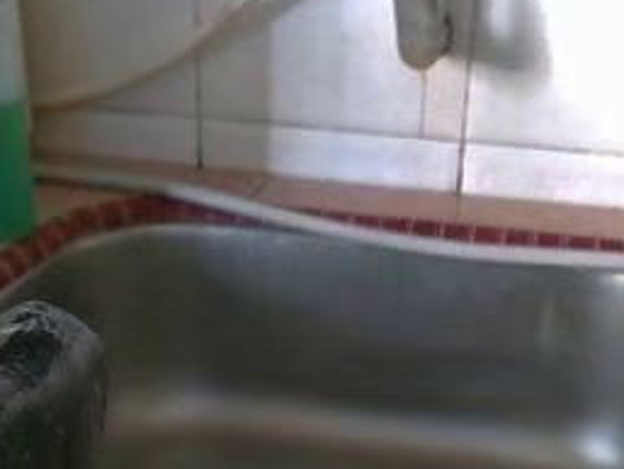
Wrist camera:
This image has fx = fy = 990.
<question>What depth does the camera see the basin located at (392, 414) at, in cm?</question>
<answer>approx. 63 cm</answer>
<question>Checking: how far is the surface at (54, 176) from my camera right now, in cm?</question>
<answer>approx. 67 cm</answer>
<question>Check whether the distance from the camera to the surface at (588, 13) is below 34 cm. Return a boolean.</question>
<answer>false</answer>
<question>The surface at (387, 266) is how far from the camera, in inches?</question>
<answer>approx. 24 in</answer>
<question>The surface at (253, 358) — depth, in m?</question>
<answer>approx. 0.64 m</answer>
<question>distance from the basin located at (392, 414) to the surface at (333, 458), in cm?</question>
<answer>approx. 5 cm</answer>
